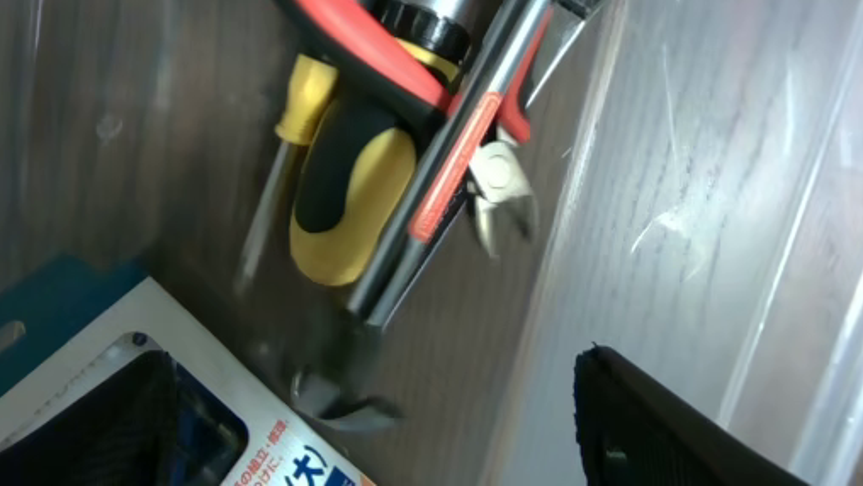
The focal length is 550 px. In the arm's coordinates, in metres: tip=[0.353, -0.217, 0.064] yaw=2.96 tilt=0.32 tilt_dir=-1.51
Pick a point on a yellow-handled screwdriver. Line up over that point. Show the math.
Yellow-handled screwdriver: pixel (344, 206)
Going straight down, the gripper lands at: (415, 256)
Gap right in the image ≈ -0.016 m
Gap up in the image ≈ 0.021 m
Image right, in the arm's axes = (cos(yaw), sin(yaw)) = (cos(2.96), sin(2.96)) = (-0.984, 0.181)
Image up, in the arm's axes = (-sin(yaw), cos(yaw)) = (-0.181, -0.984)
Move = gap right × image right + gap up × image up = -0.016 × (-0.984, 0.181) + 0.021 × (-0.181, -0.984) = (0.012, -0.024) m
Target = tip + move = (0.353, -0.217) + (0.012, -0.024) = (0.365, -0.241) m
Distance to move = √(0.012² + (-0.024)²) = 0.027 m
Lined up to begin with (within 0.02 m)? 0.027 ≥ 0.02, so no
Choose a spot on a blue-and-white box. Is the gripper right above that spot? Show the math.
Blue-and-white box: pixel (38, 374)
Going straight down, the gripper lands at: (415, 256)
Gap right in the image ≈ -0.089 m
Gap up in the image ≈ -0.019 m
Image right, in the arm's axes = (cos(yaw), sin(yaw)) = (cos(2.96), sin(2.96)) = (-0.984, 0.181)
Image up, in the arm's axes = (-sin(yaw), cos(yaw)) = (-0.181, -0.984)
Move = gap right × image right + gap up × image up = -0.089 × (-0.984, 0.181) + (-0.019) × (-0.181, -0.984) = (0.091, 0.003) m
Target = tip + move = (0.353, -0.217) + (0.091, 0.003) = (0.444, -0.214) m
Distance to move = √(0.091² + 0.003²) = 0.091 m
Lined up (within 0.02 m)? 0.091 ≥ 0.02, so no
